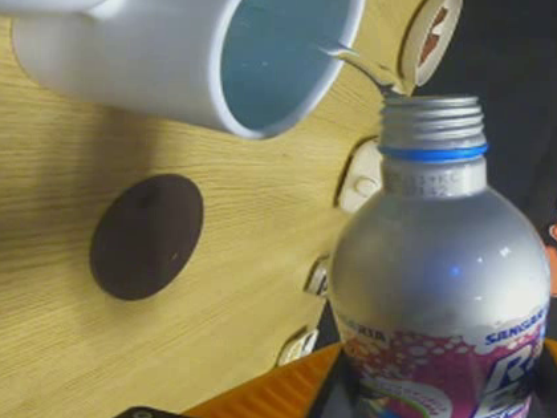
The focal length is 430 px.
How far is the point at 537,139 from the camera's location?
64.3 cm

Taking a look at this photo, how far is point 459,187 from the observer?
4.00 inches

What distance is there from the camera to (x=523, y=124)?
0.650 m

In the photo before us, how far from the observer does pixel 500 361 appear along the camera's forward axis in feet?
0.333

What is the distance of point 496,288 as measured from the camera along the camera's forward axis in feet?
0.310

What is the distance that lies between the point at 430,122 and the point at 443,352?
0.227 ft

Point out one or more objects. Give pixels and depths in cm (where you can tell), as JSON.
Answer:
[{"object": "pink printed label", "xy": [442, 397], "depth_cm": 11.0}, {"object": "dark brown round coaster", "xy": [145, 236]}]

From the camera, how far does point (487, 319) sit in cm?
9.5

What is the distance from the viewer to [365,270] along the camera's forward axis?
0.110 m

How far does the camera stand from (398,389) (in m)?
0.117

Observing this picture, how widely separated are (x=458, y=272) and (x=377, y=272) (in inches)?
0.83

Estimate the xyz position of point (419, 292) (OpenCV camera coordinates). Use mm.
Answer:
(34, 24, 99)

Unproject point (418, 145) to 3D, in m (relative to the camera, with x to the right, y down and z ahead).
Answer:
(0.034, -0.018, 0.100)

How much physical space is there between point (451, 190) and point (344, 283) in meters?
0.042
